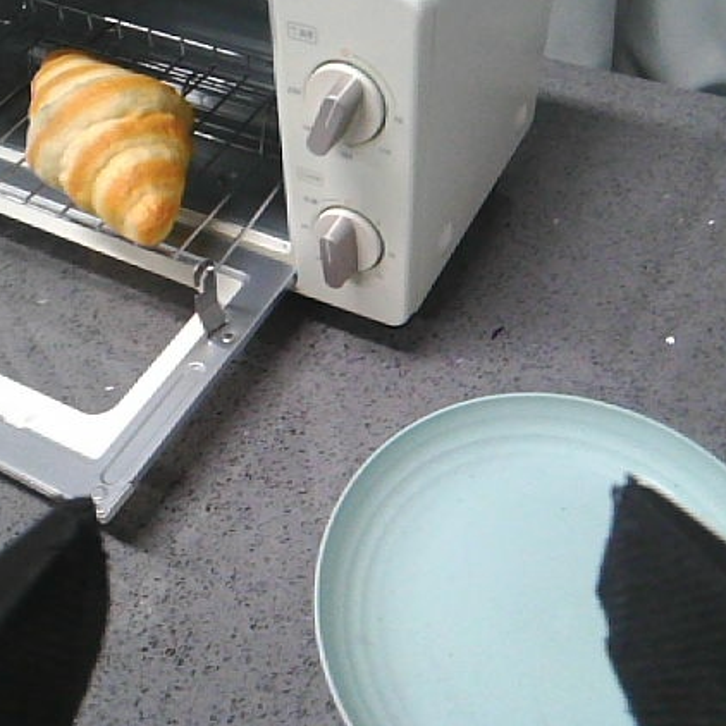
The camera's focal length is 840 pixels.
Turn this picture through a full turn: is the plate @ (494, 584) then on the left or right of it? Right
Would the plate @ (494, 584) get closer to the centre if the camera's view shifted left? No
